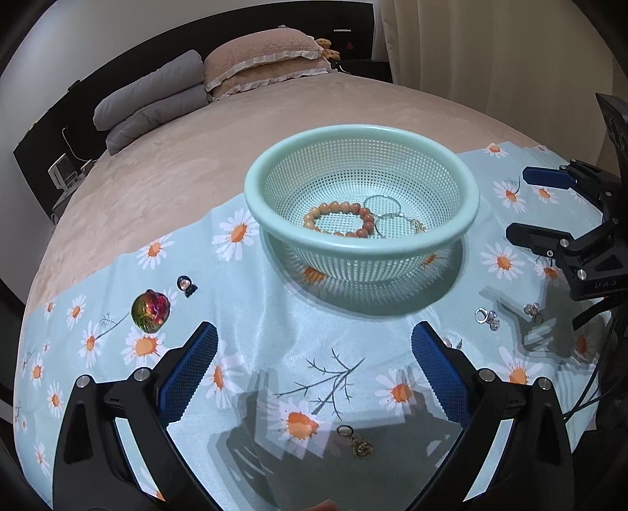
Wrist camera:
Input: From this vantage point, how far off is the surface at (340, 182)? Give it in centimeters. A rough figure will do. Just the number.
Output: 30
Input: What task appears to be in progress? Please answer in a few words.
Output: Collecting small jewellery into a basket.
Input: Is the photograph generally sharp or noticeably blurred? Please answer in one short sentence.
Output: The photograph is generally sharp.
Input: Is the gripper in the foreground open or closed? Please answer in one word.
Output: Open
